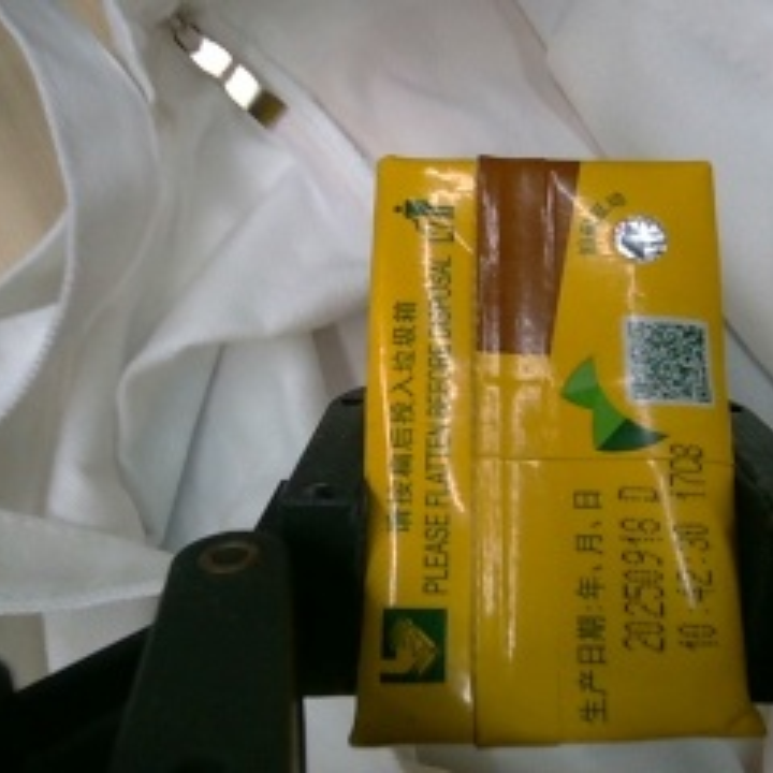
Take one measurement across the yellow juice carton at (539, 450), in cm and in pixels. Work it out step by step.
Real size: about 4.0 cm
Endpoints: (368, 450), (729, 450)
Apparent size = 729 - 368 = 361 px
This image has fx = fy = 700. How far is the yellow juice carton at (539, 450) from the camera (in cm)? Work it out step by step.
Distance = focal length * real size / apparent size = 700 * 4.0 / 361 = 7.8 cm
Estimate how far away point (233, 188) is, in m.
0.18
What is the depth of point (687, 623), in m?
0.07
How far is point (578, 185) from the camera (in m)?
0.08
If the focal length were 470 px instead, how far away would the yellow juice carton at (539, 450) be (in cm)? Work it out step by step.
Distance = focal length * real size / apparent size = 470 * 4.0 / 361 = 5.2 cm
